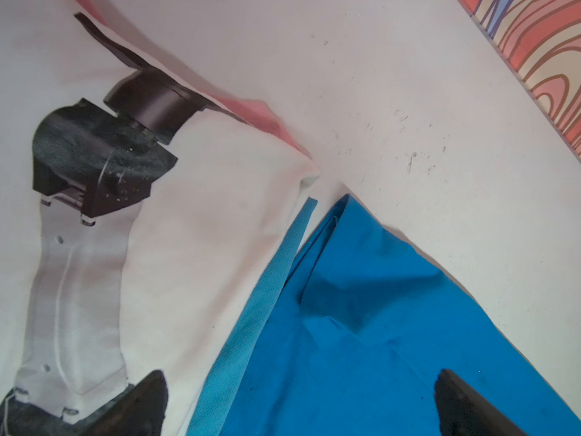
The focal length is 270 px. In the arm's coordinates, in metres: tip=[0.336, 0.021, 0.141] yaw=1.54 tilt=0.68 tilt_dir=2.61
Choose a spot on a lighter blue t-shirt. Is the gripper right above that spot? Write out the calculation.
Lighter blue t-shirt: at (267, 296)
Where the gripper would land: (245, 330)
Gap right in the image ~ 0.014 m
Gap up in the image ~ 0.020 m
Image right, in the arm's axes = (cos(yaw), sin(yaw)) = (cos(1.54), sin(1.54)) = (0.031, 1.000)
Image up, in the arm's axes = (-sin(yaw), cos(yaw)) = (-1.000, 0.031)
Move = gap right * image right + gap up * image up = 0.014 * (0.031, 1.000) + 0.020 * (-1.000, 0.031) = (-0.020, 0.015) m
New position = tip + move = (0.336, 0.021) + (-0.020, 0.015) = (0.316, 0.036) m
Length of the move = sqrt((-0.020)**2 + 0.015**2) = 0.025 m
Lined up (within 0.02 m)? 0.025 >= 0.02, so no
